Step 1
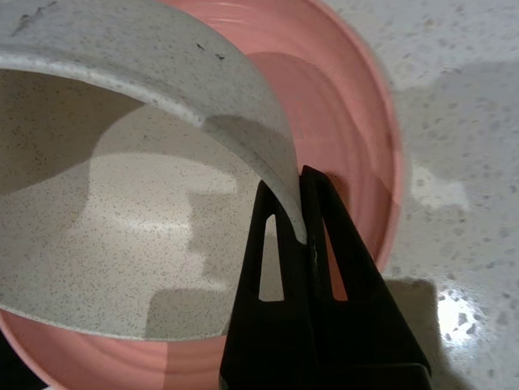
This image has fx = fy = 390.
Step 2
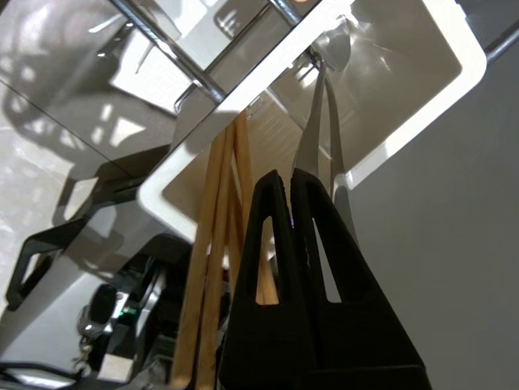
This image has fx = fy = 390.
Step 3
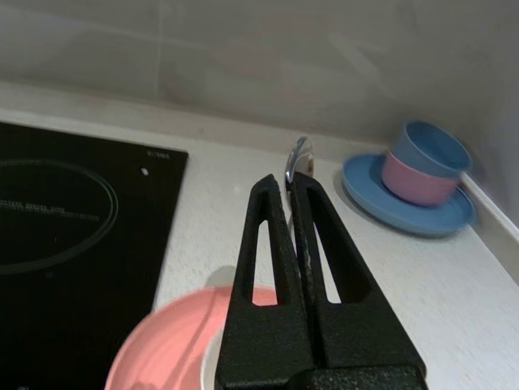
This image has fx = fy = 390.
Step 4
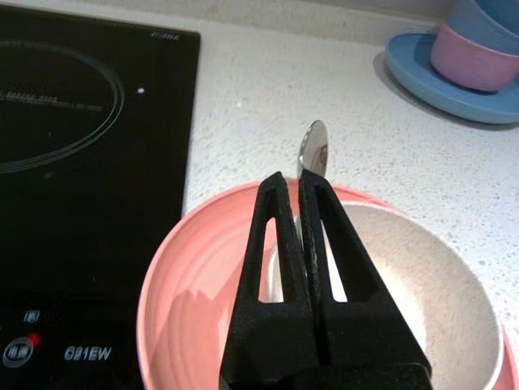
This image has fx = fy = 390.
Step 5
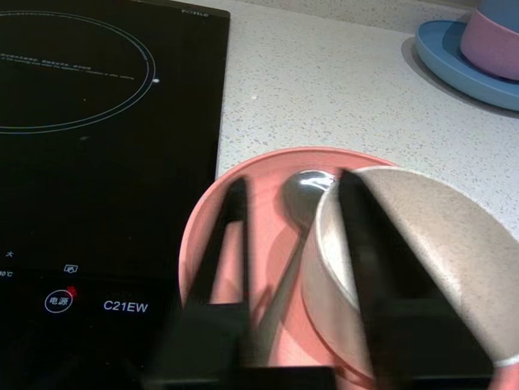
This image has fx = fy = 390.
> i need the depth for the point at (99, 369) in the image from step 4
Around 18.2 centimeters.
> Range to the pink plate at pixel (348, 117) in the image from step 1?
Around 17.3 centimeters.
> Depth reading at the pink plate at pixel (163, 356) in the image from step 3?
Around 28.8 centimeters.
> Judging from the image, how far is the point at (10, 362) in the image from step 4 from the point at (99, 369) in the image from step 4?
Around 4.1 centimeters.
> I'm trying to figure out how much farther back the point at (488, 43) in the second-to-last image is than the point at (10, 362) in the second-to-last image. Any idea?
Around 26.6 centimeters.
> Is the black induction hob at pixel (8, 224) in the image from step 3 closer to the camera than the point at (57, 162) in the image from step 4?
No.
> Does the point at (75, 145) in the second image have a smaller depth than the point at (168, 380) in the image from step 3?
No.
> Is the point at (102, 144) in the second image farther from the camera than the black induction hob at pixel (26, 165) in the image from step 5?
Yes.
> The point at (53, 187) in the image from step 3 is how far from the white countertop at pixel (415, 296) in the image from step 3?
Around 42.0 centimeters.
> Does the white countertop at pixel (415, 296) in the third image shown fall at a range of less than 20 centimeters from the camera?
No.
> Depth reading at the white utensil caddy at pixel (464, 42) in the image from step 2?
Around 17.5 centimeters.
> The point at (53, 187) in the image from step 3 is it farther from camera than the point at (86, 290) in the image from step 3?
Yes.
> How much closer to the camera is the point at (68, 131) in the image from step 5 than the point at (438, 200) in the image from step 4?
6.4 centimeters.
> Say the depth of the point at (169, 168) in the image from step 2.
Around 18.0 centimeters.
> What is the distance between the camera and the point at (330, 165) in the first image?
Around 17.5 centimeters.
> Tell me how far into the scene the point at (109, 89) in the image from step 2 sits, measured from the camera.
Around 73.4 centimeters.
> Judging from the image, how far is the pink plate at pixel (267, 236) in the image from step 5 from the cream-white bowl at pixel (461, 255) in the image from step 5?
Around 10.3 centimeters.
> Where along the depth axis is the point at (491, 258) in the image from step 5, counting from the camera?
Around 18.5 centimeters.
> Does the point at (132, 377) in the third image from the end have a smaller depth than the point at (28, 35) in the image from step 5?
Yes.
